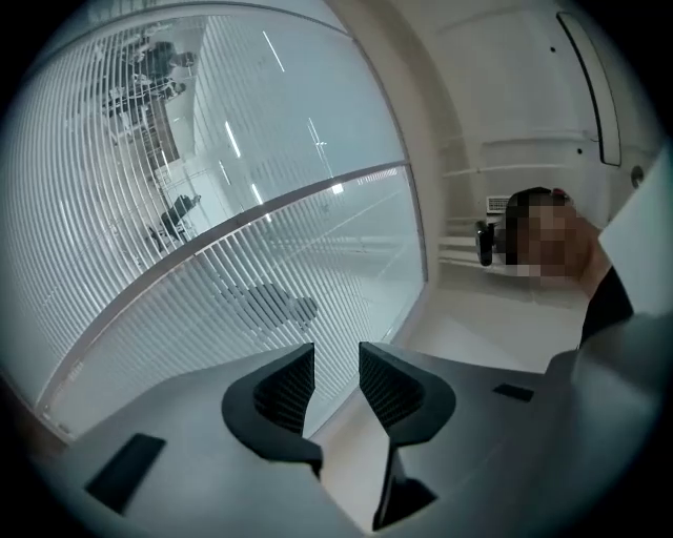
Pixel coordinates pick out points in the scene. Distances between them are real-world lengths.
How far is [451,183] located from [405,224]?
1.081 metres

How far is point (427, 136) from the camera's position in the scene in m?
1.060

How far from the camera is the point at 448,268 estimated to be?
5.209 ft

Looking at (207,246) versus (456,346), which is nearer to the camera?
(207,246)

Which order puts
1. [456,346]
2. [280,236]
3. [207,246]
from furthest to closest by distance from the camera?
[456,346] → [280,236] → [207,246]

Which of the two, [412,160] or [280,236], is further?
[412,160]

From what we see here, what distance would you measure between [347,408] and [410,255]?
3.432ft

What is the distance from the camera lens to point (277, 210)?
0.409m

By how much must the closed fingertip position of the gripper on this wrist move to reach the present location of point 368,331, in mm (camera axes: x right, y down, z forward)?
(159, 290, 694)

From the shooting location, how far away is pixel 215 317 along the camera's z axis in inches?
13.58

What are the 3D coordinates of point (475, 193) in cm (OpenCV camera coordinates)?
(141.3, -75.2, 122.7)

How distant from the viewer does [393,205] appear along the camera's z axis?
804 millimetres

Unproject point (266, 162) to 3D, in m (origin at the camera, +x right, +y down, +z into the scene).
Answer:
(-0.191, -0.285, 0.363)

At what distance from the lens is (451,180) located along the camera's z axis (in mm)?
1312

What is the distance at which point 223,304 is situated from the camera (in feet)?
1.176

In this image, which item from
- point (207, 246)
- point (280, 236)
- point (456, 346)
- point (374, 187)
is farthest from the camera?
point (456, 346)

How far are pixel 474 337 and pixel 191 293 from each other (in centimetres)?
161.1

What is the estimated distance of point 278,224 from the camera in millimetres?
425

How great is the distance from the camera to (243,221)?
1.159 feet

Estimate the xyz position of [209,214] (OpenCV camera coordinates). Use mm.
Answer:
(-296, -122, 301)

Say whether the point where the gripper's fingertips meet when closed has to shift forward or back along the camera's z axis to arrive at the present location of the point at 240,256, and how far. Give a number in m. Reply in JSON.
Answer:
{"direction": "forward", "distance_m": 0.261}

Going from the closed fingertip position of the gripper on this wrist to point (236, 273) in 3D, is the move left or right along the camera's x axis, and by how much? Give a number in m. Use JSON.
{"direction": "left", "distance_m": 0.270}

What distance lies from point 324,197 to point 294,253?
21.9 centimetres

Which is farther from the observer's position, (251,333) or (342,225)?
(342,225)

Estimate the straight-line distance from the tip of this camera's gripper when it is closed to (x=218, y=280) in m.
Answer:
0.384

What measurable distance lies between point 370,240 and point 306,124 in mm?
523

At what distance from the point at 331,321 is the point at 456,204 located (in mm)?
1792
